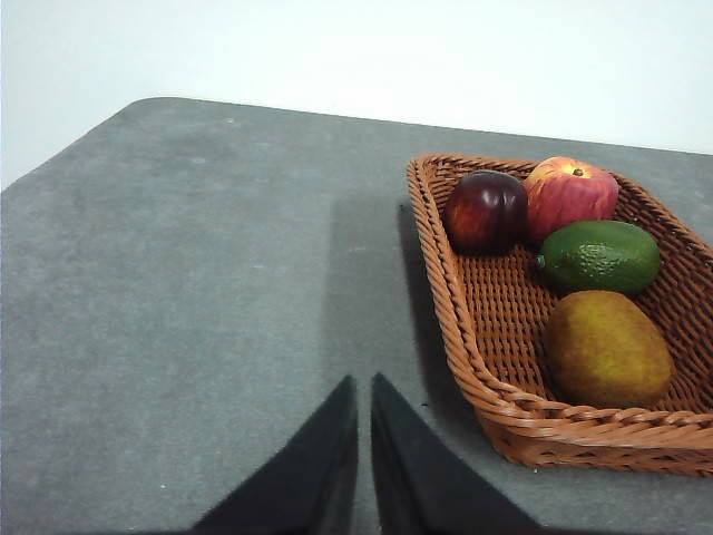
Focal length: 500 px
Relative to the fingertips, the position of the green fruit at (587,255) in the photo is higher.
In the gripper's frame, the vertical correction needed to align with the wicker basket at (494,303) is 0.074 metres down.
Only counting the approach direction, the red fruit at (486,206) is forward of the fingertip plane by 0.257 metres.
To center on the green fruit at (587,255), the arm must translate right.
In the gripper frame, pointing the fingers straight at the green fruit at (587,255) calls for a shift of 0.146 metres to the right and 0.039 metres down.
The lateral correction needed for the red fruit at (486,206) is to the right.
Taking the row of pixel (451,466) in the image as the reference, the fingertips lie above it.
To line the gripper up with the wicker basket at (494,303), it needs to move 0.088 metres to the right.
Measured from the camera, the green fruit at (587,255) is 0.336 metres away.
